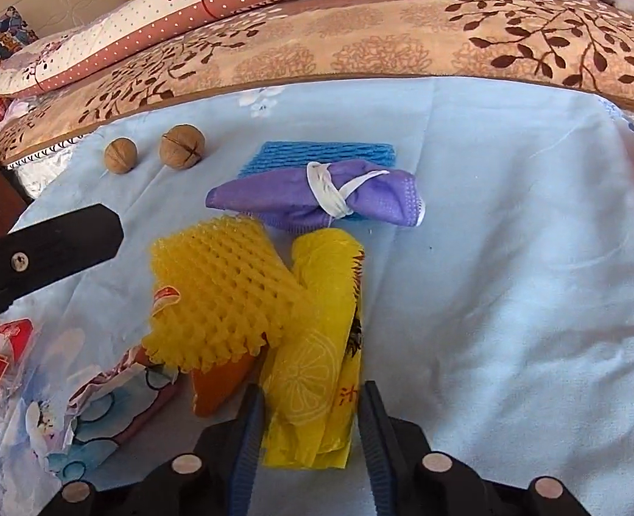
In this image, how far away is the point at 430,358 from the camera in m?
0.132

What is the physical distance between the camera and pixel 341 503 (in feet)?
0.343

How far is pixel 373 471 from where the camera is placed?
86mm

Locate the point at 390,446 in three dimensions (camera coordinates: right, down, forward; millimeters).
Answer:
(18, 46, 82)

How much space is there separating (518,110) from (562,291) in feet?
0.474

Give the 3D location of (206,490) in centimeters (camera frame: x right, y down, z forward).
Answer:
(-2.4, 4.9, 6.7)

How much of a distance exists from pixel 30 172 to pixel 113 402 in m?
0.879

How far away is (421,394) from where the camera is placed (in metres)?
0.124

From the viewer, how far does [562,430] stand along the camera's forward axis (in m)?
0.098

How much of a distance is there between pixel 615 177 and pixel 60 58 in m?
1.103

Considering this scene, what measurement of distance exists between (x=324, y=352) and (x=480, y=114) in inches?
7.62

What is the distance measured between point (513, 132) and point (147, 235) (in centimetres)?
24.3

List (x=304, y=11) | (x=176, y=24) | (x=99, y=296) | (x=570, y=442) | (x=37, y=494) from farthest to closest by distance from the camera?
(x=176, y=24)
(x=304, y=11)
(x=99, y=296)
(x=37, y=494)
(x=570, y=442)

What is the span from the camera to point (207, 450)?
81 millimetres

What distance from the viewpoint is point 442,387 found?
12.3cm

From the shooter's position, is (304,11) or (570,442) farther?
(304,11)

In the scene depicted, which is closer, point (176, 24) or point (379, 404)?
point (379, 404)

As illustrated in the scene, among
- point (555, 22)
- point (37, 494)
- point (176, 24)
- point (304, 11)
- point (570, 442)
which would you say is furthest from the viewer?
point (176, 24)

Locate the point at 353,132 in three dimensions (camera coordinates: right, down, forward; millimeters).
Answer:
(24, -84, 241)

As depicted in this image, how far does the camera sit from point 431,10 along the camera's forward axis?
0.365 m

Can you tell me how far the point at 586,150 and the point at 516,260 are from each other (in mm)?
104

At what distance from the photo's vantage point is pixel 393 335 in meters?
0.143

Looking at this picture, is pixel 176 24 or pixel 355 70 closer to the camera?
pixel 355 70
